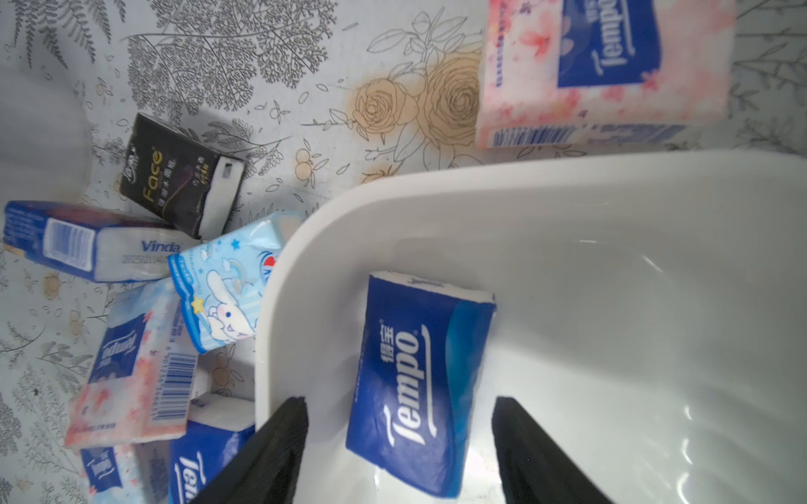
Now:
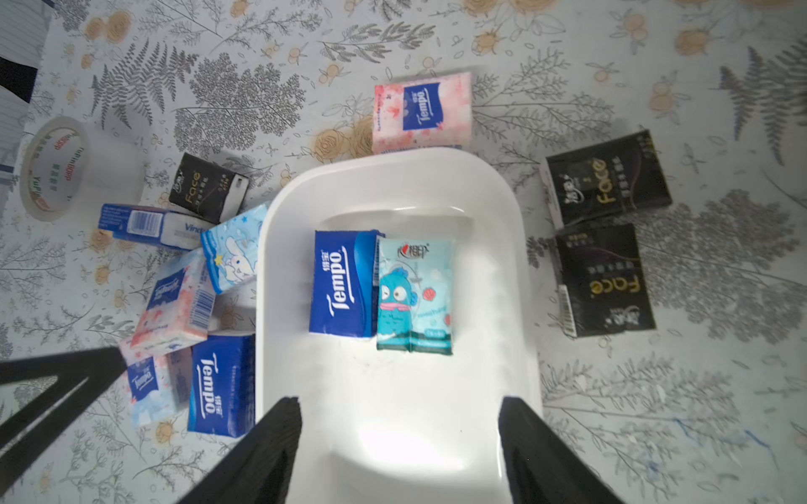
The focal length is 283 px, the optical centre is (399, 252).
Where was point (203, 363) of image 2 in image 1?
[184, 464]
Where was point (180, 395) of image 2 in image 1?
[156, 491]
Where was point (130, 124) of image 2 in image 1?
[66, 61]
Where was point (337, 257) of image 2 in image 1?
[410, 344]
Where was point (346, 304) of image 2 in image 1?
[419, 434]
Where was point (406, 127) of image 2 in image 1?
[566, 82]
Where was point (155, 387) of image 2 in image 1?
[118, 483]
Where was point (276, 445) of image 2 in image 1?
on the gripper
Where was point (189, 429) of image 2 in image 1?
out of view
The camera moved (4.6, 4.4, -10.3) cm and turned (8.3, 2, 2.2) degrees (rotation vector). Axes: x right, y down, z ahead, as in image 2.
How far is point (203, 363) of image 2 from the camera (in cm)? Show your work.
Match in image 1: (184, 464)
Lens distortion: small, but non-square pixels can throw off triangulation
Estimated depth ≈ 23.0 cm
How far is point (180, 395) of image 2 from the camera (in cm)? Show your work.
Match in image 1: (156, 491)
Lens distortion: small, but non-square pixels can throw off triangulation
Estimated depth ≈ 24.2 cm
